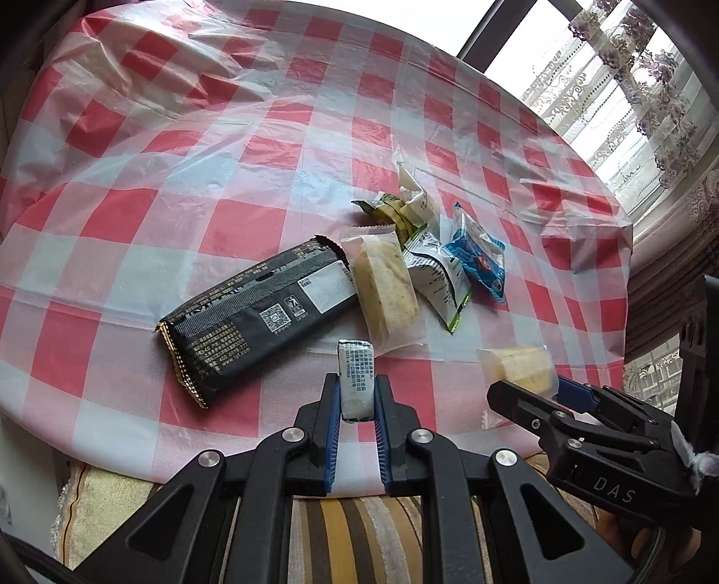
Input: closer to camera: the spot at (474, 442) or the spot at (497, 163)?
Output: the spot at (474, 442)
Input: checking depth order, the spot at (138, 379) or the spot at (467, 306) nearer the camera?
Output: the spot at (138, 379)
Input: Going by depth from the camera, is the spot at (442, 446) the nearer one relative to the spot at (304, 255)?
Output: yes
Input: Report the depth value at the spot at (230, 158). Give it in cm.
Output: 21.2cm
